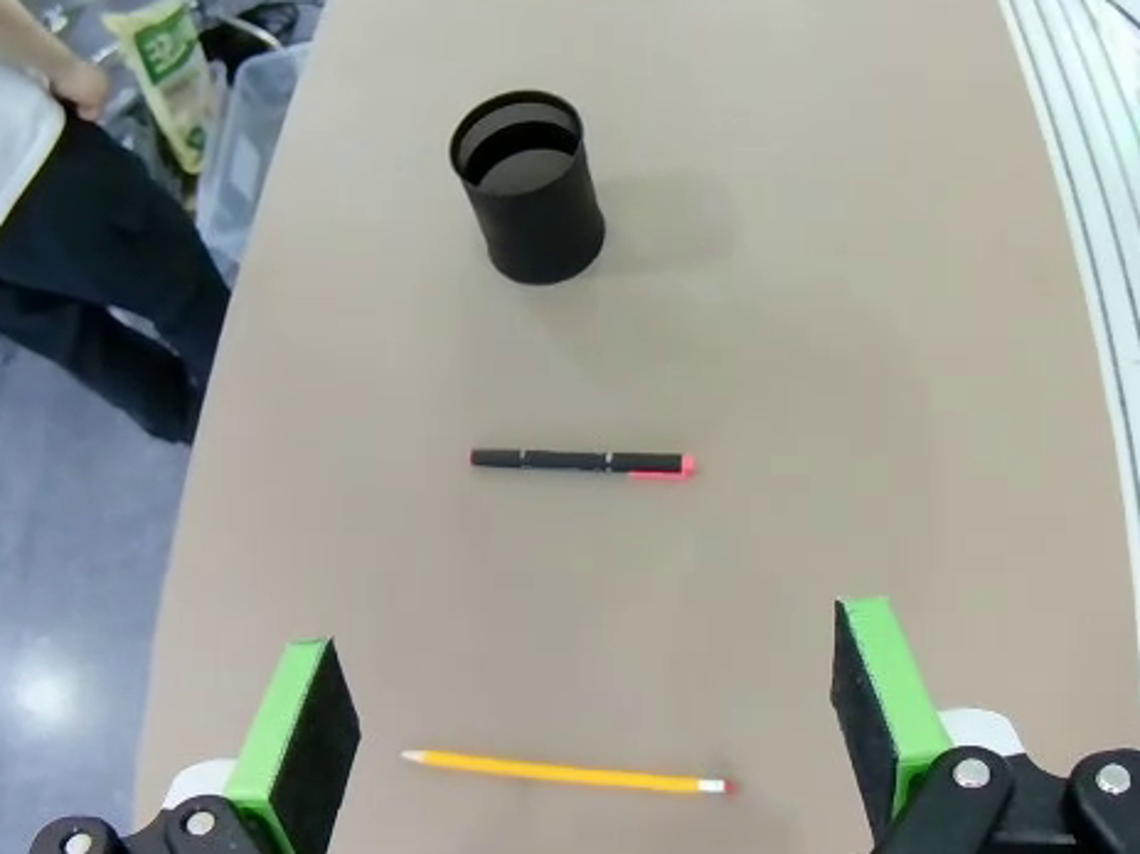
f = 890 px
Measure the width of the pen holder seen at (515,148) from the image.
70 mm
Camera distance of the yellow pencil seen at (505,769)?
458 mm
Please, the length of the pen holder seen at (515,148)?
125 mm
